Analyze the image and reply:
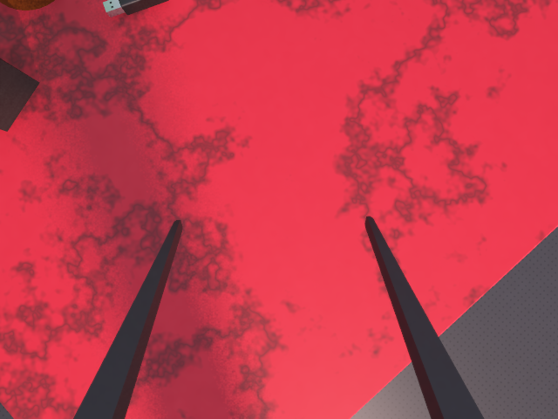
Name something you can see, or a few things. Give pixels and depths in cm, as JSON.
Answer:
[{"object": "plug", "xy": [128, 6], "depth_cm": 22.8}]

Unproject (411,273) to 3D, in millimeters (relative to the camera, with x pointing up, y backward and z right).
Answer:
(-47, -230, 98)

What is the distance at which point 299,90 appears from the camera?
0.235 m

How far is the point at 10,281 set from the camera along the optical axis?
228 millimetres

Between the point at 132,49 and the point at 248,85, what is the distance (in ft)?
0.305

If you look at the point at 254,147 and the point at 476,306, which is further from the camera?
the point at 476,306

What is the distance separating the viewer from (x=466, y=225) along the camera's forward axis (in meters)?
0.231

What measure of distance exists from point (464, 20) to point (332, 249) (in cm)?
20.2

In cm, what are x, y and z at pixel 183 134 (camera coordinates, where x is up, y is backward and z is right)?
(5.6, -23.3, -7.2)

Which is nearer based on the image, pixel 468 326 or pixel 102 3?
pixel 102 3

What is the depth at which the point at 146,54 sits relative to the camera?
0.772 feet

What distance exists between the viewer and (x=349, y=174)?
0.232m

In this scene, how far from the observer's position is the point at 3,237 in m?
0.229

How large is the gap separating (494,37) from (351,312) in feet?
0.770

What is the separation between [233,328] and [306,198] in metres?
0.110

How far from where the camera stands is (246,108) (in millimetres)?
234

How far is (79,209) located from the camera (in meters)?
0.230
